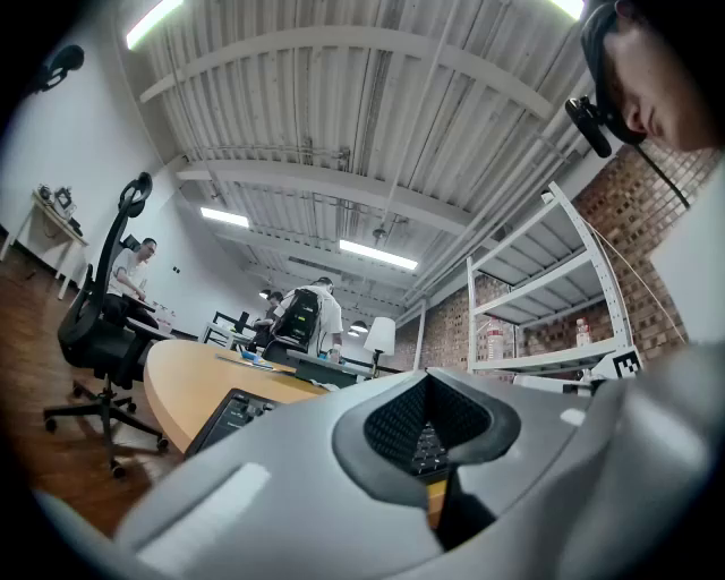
In this picture, how far from the camera is the spot at (404, 261)? Round it.
=> 2.3m.
the spot at (331, 214) vs the spot at (267, 269), which is further away
=> The spot at (267, 269).
Between the spot at (331, 214) and the spot at (404, 261), how far is it? Round it.
=> 1.4m.
What depth would a depth sensor at the camera report for the spot at (386, 335)? Round it.
=> 0.8m.
How distant is the spot at (245, 282) from the spot at (508, 351)? Round it.
=> 5.9m.
does the spot at (245, 282) sit closer to the lens than the spot at (508, 351) does
(yes/no)
=> No.
From this vantage point, how far off is the spot at (335, 281)? Round it.
=> 4.1m.
